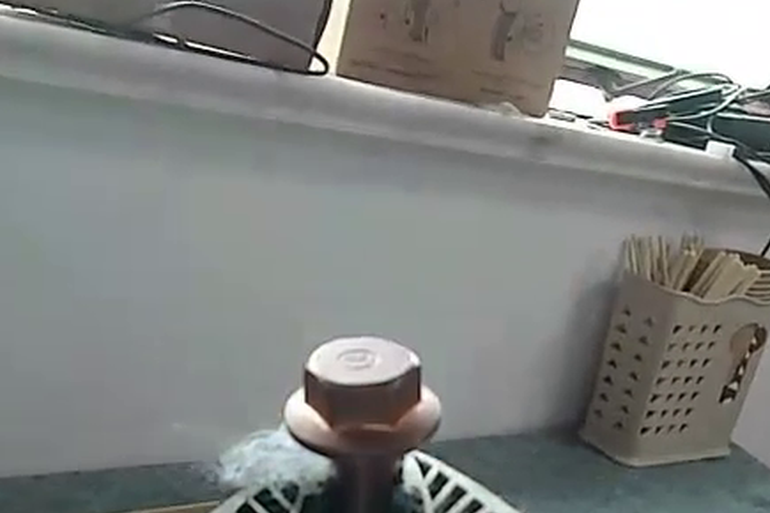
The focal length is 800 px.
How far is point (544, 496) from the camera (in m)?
0.609
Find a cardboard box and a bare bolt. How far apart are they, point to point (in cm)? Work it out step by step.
Cardboard box: at (462, 6), depth ≈ 55.3 cm
Bare bolt: at (360, 381), depth ≈ 11.0 cm
Offset in the image plane ≈ 24.6 cm
Depth offset = 55.3 - 11.0 = 44.3 cm
Distance = sqrt(offset in the image plane^2 + depth offset^2) = sqrt(24.6^2 + 44.3^2) = 50.7 cm
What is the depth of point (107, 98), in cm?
44.4
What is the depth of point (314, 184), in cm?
52.4
